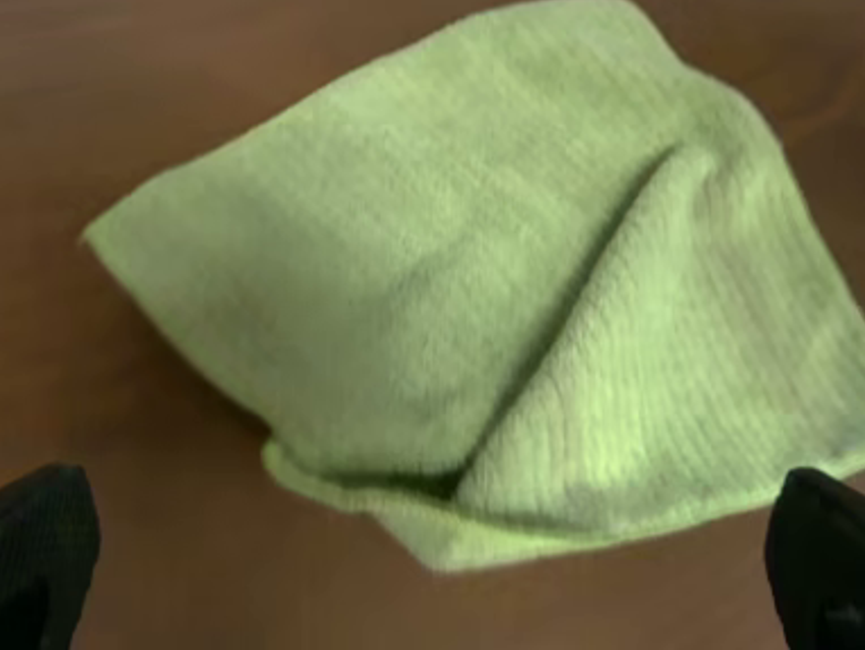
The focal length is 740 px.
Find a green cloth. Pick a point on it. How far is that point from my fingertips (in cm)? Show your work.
Where the fingertips would meet: pixel (418, 503), depth ≈ 9.5 cm
Green cloth: pixel (490, 272), depth ≈ 31.2 cm
Ahead = object depth - fingertip depth = 31.2 - 9.5 = 21.7 cm
Right of the fingertips ≈ 2.8 cm
Down from the fingertips ≈ -2.1 cm
Distance = √(ahead² + right² + down²) = √(21.7² + 2.8² + (-2.1)²) = 22.0 cm
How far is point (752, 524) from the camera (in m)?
0.286
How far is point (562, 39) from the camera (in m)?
0.372
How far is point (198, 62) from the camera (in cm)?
33.1
